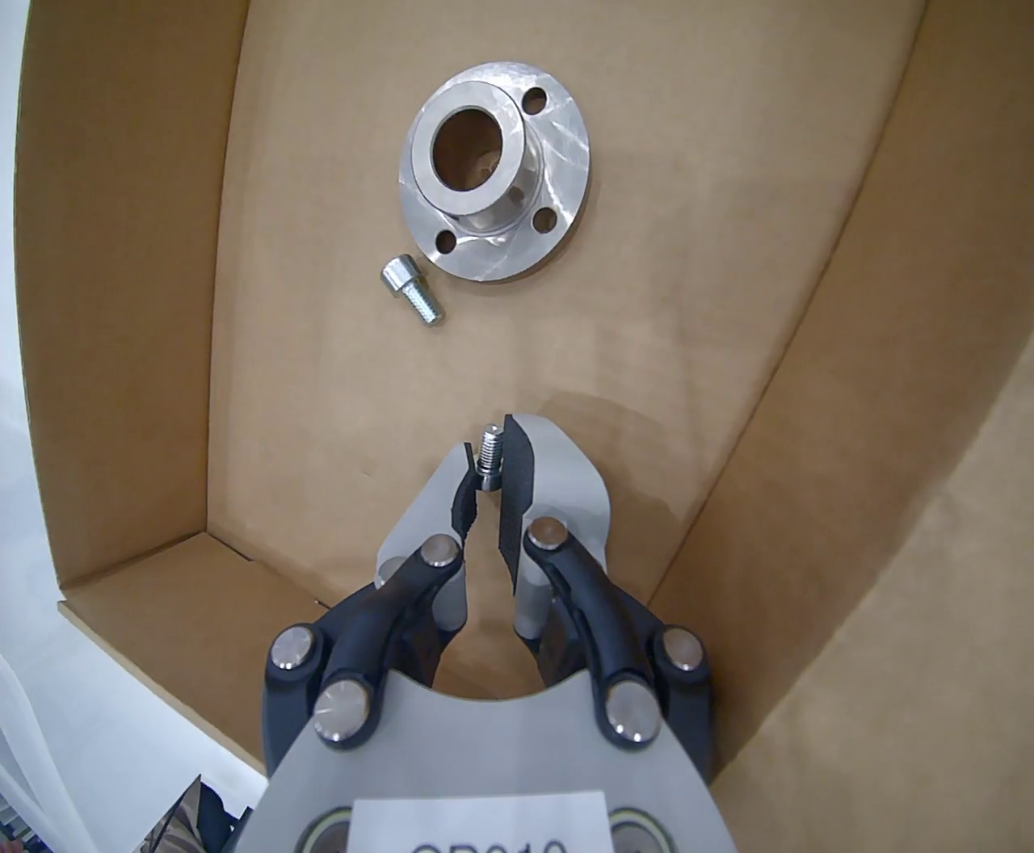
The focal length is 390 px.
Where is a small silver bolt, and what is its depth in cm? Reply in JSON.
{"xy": [489, 457], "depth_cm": 11.9}
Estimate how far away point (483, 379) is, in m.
0.119
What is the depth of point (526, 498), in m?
0.092
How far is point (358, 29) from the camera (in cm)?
10.3
